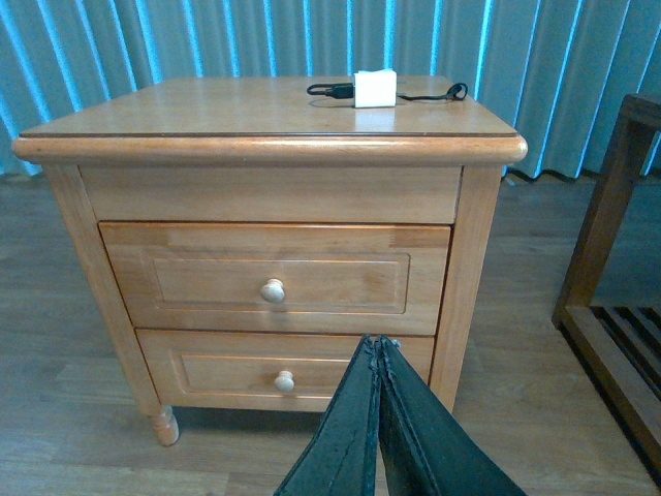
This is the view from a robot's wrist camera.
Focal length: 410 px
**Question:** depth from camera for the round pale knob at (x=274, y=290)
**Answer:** 0.446 metres

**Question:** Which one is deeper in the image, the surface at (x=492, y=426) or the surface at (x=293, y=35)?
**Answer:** The surface at (x=293, y=35)

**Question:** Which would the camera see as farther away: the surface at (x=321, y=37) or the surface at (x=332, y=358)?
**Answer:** The surface at (x=321, y=37)

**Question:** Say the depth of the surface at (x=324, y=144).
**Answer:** 0.363 metres

